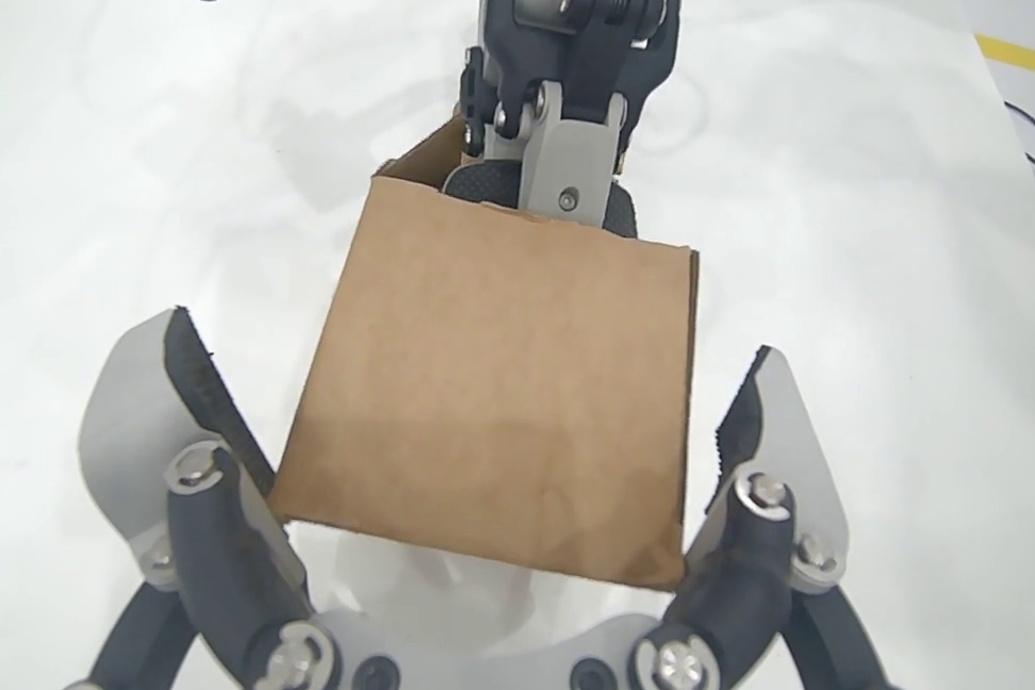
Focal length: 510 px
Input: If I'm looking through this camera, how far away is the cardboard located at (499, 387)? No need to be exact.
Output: 11 centimeters
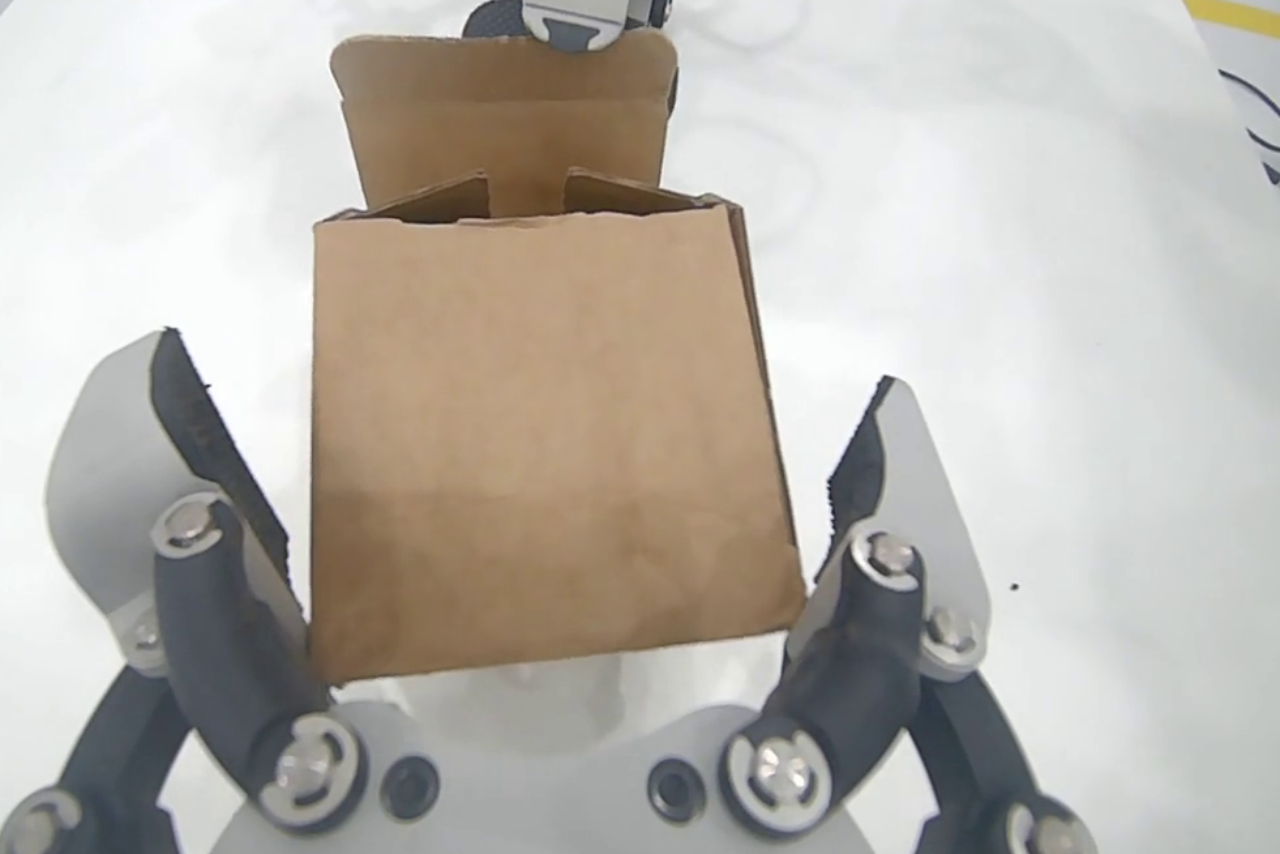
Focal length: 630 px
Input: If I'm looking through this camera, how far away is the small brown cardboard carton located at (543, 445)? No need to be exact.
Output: 11 centimeters
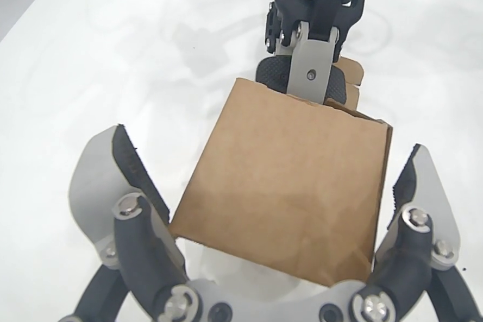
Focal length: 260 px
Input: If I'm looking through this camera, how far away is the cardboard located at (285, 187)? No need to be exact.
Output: 11 centimeters
